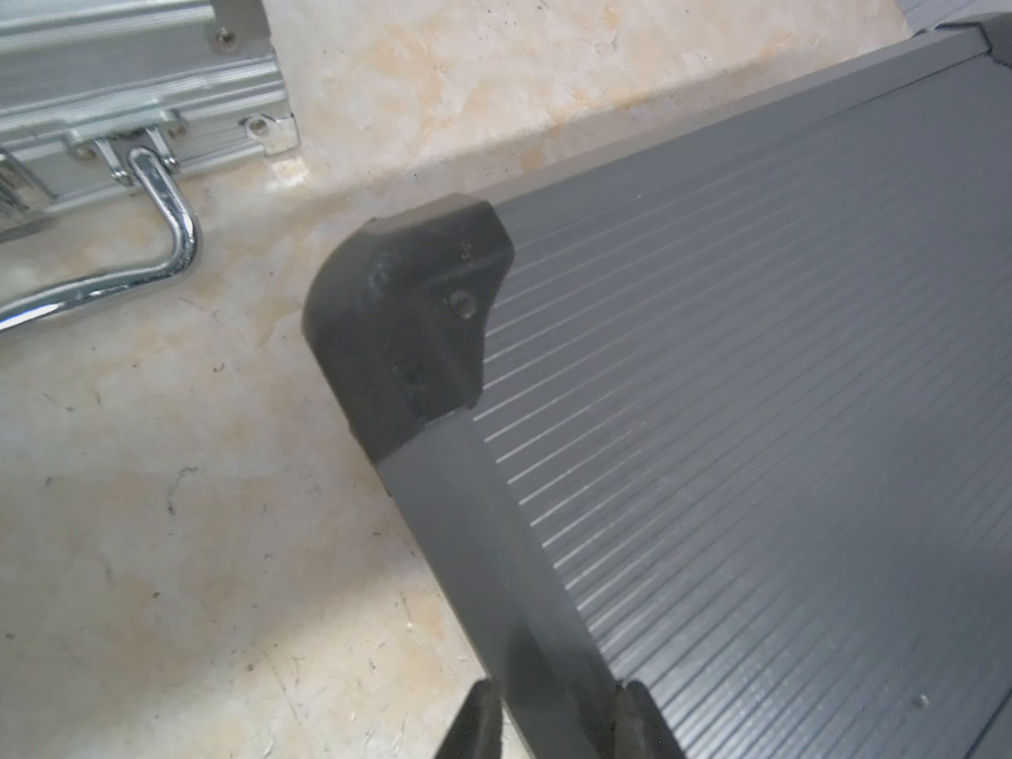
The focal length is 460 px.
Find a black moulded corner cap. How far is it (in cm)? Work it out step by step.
Location: (406, 286)
Endpoints: (322, 367), (505, 274)
Size in the image = sqrt((505 - 322)^2 + (367 - 274)^2) = 205 px
True size ≈ 4.5 cm
Depth = focal length * true size / size in the image = 460 * 4.5 / 205 = 10.1 cm
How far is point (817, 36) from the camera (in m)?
0.326
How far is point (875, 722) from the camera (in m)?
0.114
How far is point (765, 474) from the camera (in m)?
0.120
